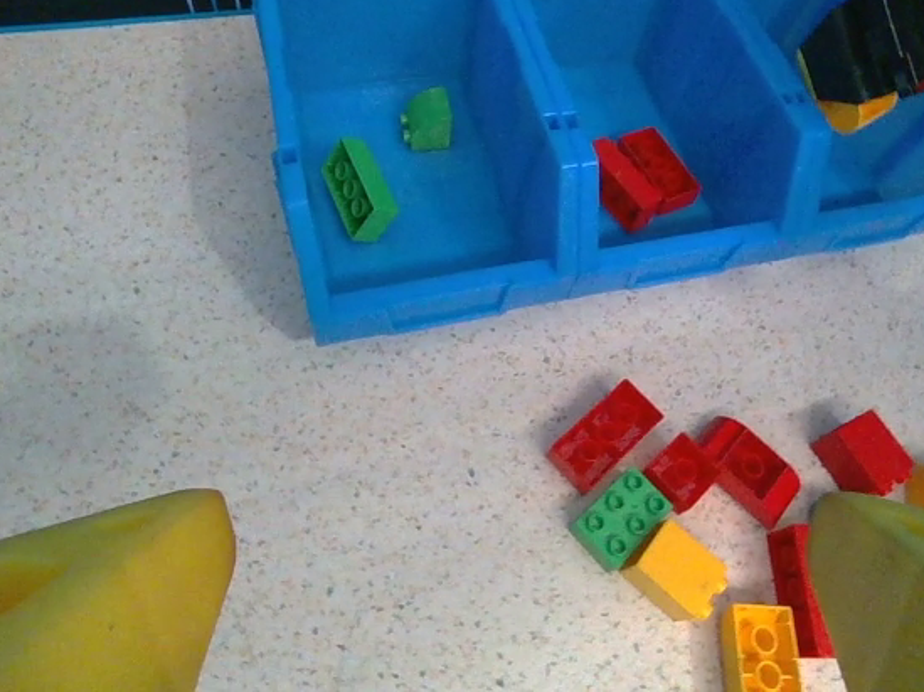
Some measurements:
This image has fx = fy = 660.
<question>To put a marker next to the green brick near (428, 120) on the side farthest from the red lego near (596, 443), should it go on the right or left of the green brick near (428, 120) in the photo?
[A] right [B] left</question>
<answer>B</answer>
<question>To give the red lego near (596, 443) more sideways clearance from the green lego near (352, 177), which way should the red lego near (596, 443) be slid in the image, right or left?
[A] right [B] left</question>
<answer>A</answer>
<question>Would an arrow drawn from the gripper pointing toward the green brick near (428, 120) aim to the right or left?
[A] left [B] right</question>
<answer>A</answer>
